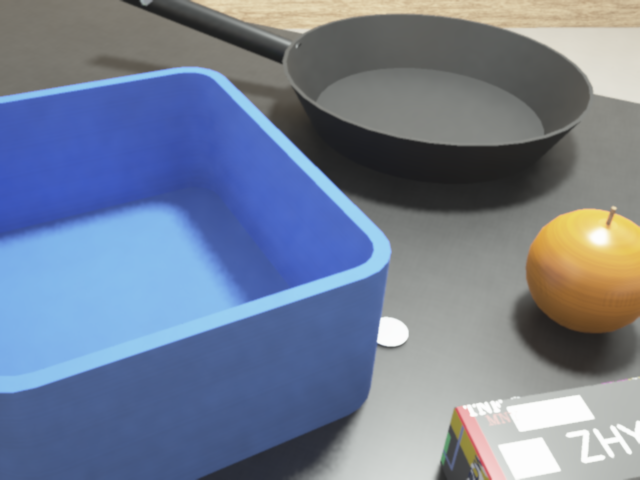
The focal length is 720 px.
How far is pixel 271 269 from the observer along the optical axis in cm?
42.3

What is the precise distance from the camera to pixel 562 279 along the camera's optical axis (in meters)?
0.369

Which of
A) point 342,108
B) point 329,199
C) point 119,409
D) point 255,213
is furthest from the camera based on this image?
point 342,108

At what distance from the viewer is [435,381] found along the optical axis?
14.38 inches

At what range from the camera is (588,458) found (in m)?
0.285

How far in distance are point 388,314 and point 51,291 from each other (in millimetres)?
187

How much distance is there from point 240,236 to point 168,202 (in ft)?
0.196

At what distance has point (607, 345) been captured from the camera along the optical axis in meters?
0.393

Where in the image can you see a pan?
[417,89]

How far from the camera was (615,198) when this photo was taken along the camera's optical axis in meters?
0.512

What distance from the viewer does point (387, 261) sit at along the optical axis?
302mm

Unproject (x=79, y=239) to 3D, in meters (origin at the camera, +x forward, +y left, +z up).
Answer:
(0.435, 0.145, 0.000)

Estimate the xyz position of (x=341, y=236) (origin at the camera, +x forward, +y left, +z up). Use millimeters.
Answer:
(338, -10, 2)

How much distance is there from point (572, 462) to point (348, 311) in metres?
0.106

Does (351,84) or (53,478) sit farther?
(351,84)

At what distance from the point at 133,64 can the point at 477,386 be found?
438 mm

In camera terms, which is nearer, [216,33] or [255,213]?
[255,213]

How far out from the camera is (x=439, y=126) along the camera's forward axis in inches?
22.63
